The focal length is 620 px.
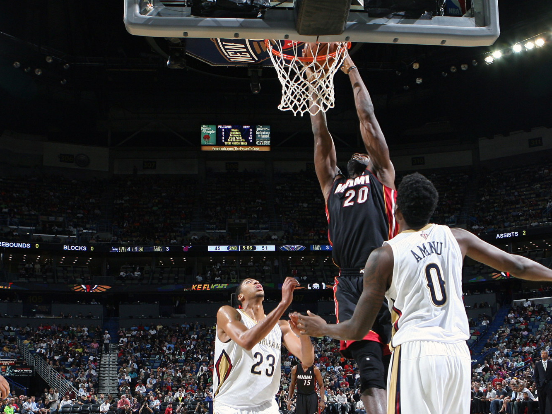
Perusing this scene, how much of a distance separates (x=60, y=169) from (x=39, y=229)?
4.71 meters

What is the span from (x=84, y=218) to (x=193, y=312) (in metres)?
8.02

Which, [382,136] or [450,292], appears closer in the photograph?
[450,292]

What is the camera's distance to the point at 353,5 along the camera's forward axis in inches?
196

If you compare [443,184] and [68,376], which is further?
[443,184]

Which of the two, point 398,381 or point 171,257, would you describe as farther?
point 171,257

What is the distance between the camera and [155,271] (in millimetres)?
34578

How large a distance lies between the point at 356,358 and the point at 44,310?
3073cm

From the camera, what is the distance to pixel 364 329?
3419 millimetres

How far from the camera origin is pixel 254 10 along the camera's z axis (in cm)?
477

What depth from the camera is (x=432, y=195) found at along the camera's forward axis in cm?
346

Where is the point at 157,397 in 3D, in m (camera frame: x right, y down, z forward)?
(-4.31, 7.00, 23.09)

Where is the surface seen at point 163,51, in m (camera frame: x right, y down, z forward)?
(-4.32, -6.01, 24.23)

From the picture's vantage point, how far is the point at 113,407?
2129 centimetres

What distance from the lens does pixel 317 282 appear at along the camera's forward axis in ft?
104

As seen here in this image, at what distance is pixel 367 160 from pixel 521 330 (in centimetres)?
2477

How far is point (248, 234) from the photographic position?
35.0 metres

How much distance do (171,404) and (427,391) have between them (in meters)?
19.4

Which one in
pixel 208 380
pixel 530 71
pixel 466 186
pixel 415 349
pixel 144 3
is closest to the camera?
pixel 415 349

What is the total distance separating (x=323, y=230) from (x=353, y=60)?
10701 millimetres

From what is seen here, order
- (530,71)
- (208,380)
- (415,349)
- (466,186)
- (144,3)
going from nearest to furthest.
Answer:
(415,349), (144,3), (208,380), (530,71), (466,186)

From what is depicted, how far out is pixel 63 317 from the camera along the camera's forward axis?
31561mm

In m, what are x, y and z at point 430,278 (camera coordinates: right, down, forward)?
(0.83, 0.38, 3.30)
